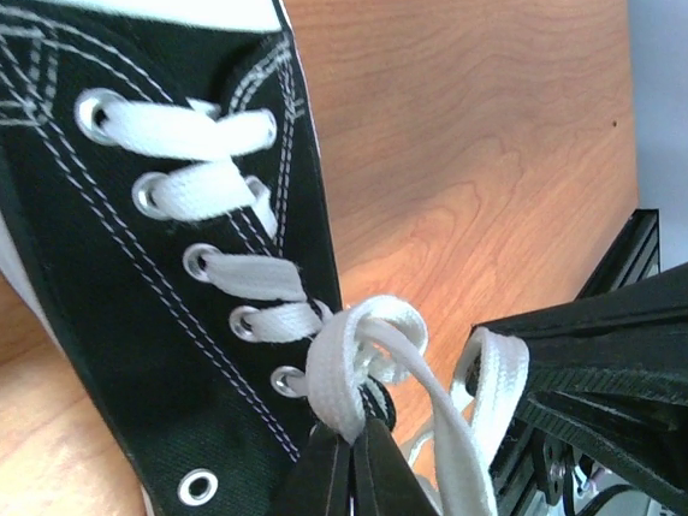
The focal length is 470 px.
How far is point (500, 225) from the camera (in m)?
0.29
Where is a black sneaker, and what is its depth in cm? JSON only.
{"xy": [119, 206], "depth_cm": 9.2}
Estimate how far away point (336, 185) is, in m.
0.18
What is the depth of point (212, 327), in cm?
10.8
